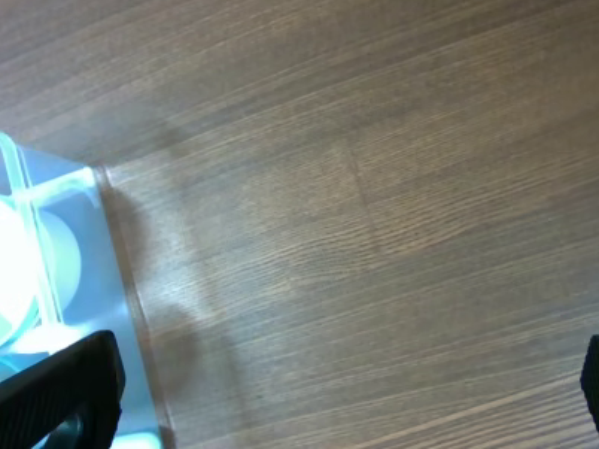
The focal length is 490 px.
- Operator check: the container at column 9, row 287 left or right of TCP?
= left
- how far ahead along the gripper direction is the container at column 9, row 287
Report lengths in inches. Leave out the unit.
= 10
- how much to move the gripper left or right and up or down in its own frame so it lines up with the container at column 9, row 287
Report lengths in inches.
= left: 11; down: 7
